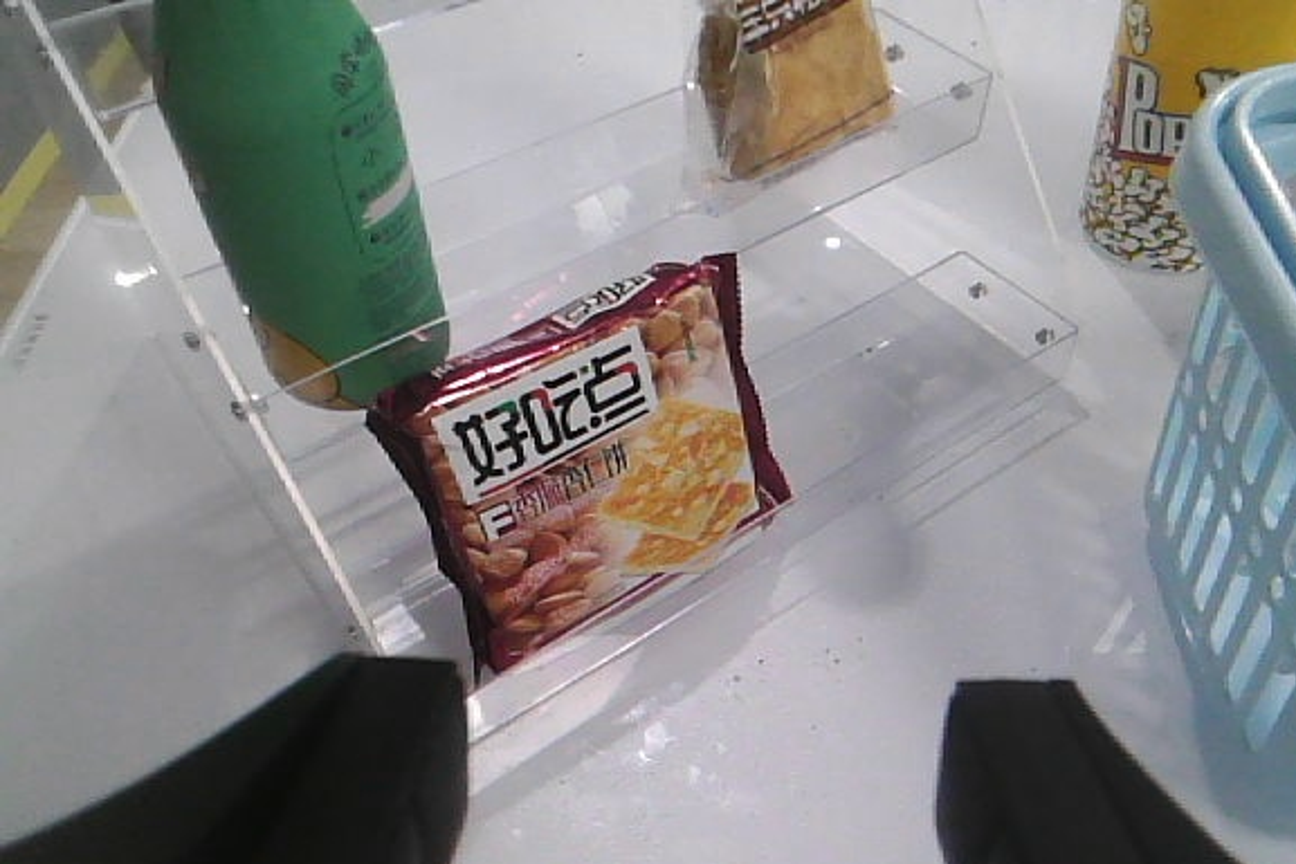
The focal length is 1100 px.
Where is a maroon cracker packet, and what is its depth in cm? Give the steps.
Pixel: (587, 461)
Edge pixels: (432, 535), (751, 385)
Span in the image = √((751 - 432)² + (535 - 385)²) = 353 px
Real span ≈ 13.6 cm
Depth = focal length · real span / span in the image = 1100 · 13.6 / 353 = 42.4 cm
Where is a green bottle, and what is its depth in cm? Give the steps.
Pixel: (272, 88)
Edge pixels: (208, 217), (408, 164)
Span in the image = √((408 - 208)² + (217 - 164)²) = 207 px
Real span ≈ 6.2 cm
Depth = focal length · real span / span in the image = 1100 · 6.2 / 207 = 32.9 cm
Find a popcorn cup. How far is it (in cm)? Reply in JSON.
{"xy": [1180, 46], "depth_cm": 50.7}
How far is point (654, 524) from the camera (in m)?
0.42
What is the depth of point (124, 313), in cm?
58.2
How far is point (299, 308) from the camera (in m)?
0.36
